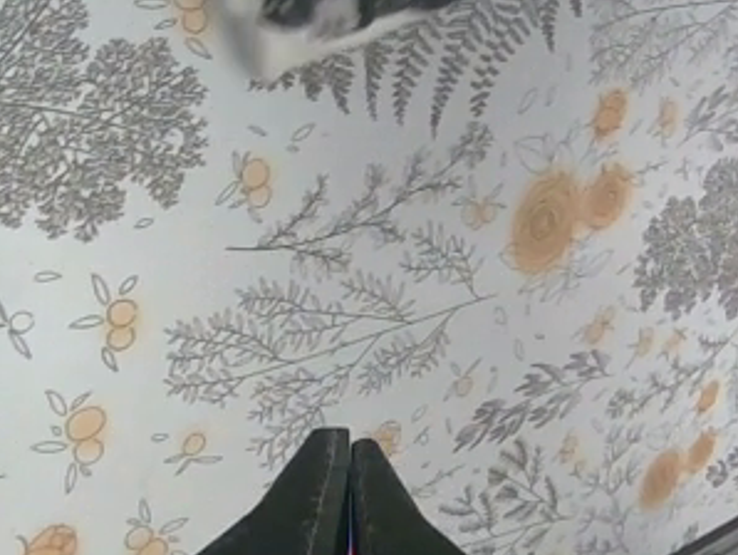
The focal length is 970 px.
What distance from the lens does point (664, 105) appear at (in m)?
0.448

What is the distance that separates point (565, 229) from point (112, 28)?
228 millimetres

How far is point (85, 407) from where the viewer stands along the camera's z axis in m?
0.296

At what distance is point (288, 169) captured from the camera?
32.1 cm

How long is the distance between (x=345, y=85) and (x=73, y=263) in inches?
4.25

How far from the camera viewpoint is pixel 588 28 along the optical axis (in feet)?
1.304

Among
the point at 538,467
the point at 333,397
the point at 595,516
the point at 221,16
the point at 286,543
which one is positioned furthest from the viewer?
the point at 595,516

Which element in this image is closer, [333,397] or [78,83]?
[78,83]

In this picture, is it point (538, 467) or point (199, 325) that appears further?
point (538, 467)

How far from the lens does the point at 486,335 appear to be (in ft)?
1.357

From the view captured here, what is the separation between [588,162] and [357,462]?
32.2 cm

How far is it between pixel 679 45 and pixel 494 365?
166mm

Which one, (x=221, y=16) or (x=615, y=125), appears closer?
(x=221, y=16)

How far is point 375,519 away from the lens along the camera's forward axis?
0.103 meters

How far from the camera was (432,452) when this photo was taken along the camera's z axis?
16.31 inches

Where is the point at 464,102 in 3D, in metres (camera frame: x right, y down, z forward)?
(0.035, -0.064, 0.365)

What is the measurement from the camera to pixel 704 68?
461 millimetres

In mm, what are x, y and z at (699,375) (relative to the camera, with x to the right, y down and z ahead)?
(188, 56, 551)

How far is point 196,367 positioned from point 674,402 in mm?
322

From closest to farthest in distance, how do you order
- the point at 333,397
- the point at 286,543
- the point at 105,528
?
the point at 286,543 < the point at 105,528 < the point at 333,397

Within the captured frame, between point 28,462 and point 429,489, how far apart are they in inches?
7.42

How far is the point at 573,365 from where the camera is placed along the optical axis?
464 mm

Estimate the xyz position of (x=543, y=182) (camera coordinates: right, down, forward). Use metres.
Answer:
(0.073, -0.039, 0.409)
